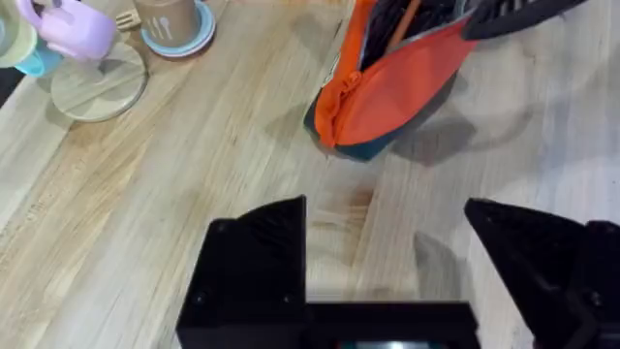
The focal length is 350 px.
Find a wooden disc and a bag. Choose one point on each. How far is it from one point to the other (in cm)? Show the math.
Wooden disc: pixel (88, 79), depth ≈ 37.6 cm
Bag: pixel (393, 92), depth ≈ 28.9 cm
Offset across the image ≈ 30.6 cm
Depth offset = 37.6 - 28.9 = 8.7 cm
Straight-line distance = √(offset across the image² + depth offset²) = √(30.6² + 8.7²) = 31.8 cm
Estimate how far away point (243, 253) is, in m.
0.117
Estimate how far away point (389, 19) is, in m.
0.352
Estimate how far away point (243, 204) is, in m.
0.330
